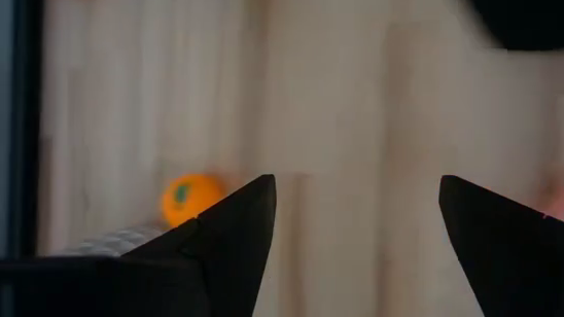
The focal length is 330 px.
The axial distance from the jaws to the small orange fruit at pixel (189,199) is 0.157 m.
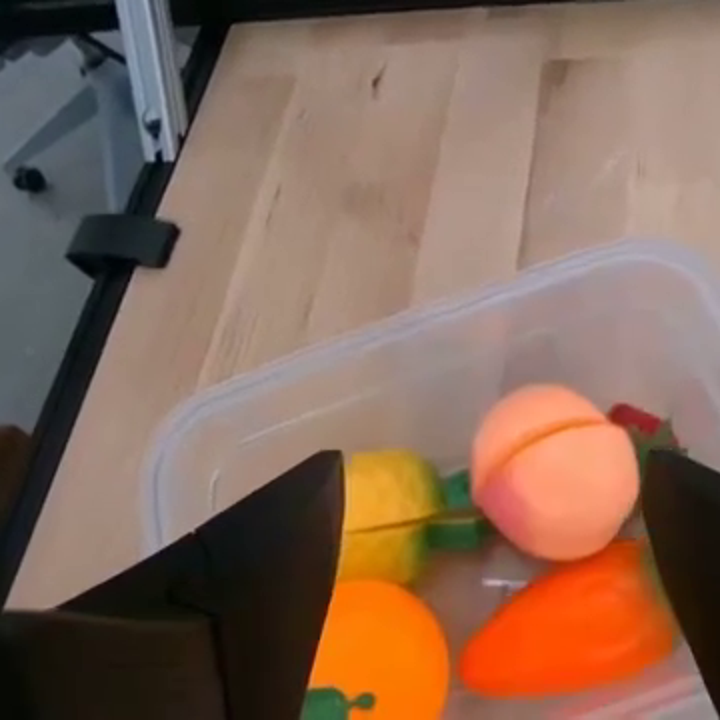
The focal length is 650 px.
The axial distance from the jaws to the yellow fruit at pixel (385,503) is 0.086 m.
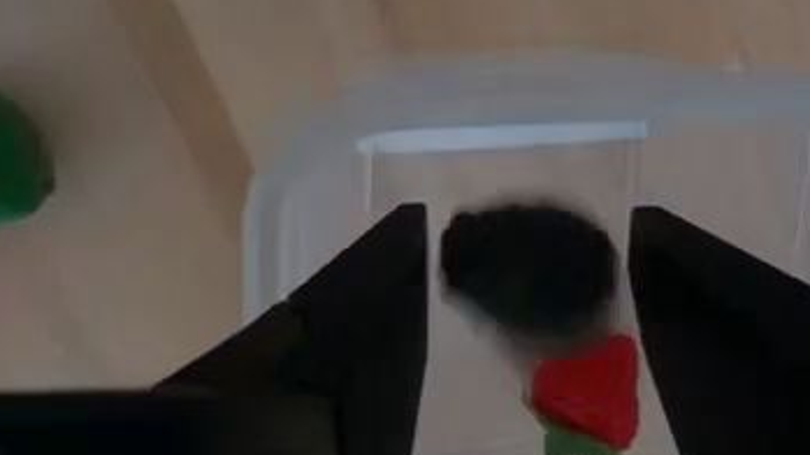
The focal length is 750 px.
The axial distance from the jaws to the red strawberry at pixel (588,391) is 0.096 m.
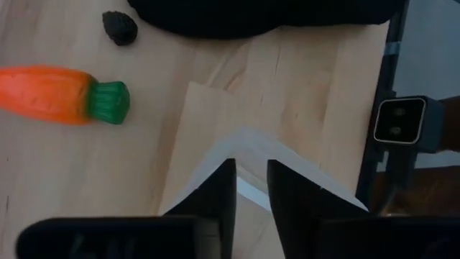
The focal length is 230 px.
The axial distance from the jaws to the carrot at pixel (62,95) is 0.047 m.
